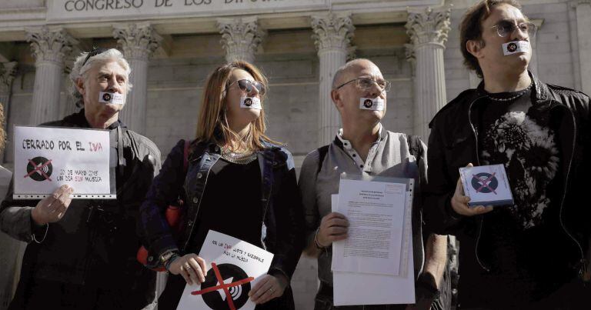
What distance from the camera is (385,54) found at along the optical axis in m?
20.4

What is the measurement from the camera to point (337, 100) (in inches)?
157

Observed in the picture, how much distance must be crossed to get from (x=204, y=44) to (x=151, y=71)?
2.34 meters

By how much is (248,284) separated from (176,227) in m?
0.66

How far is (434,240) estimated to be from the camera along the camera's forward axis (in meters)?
3.63

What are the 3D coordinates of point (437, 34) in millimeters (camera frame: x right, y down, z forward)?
(4328, -3683, 17003)

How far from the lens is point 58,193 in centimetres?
357

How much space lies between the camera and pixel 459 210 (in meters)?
3.06

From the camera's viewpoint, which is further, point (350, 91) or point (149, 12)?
point (149, 12)

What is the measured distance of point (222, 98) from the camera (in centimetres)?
380

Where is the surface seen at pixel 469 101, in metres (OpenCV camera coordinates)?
(1.08, -0.33, 3.47)

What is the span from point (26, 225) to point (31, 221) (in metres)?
0.05

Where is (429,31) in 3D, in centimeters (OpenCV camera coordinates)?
(409, -378, 1700)

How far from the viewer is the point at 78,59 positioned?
456 cm

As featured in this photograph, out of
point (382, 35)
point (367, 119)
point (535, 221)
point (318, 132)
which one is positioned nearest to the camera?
point (535, 221)

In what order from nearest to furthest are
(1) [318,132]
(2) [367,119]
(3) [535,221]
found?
(3) [535,221] < (2) [367,119] < (1) [318,132]

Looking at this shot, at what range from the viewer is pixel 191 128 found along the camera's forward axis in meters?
20.8

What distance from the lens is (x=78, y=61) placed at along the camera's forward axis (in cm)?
453

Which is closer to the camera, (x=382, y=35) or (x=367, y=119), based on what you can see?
(x=367, y=119)

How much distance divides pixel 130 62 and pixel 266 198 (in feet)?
51.2

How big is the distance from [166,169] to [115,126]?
0.96 m

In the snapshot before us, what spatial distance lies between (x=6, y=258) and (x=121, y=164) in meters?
1.52

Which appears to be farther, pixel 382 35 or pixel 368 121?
pixel 382 35
